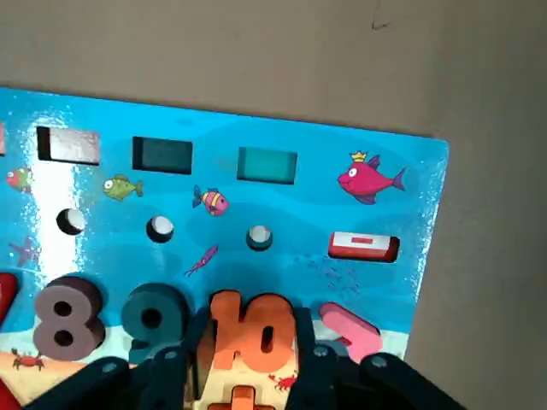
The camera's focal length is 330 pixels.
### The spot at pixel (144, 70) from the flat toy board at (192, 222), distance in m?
0.07 m

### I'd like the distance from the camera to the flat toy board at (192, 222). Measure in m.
0.15 m

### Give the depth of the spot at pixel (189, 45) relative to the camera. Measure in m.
0.14 m

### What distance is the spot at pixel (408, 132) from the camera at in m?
0.15 m

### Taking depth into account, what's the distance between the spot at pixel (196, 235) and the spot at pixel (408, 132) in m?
0.11 m

